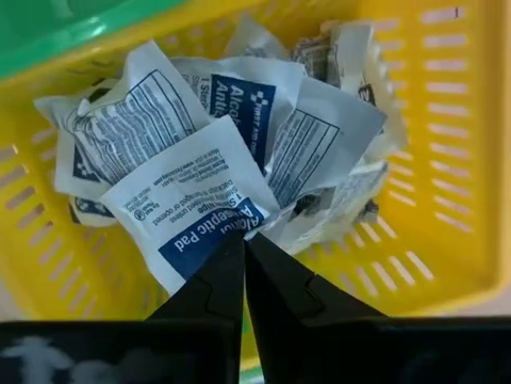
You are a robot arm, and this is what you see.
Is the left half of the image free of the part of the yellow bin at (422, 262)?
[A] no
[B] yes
B
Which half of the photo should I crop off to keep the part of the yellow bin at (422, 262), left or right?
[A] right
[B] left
B
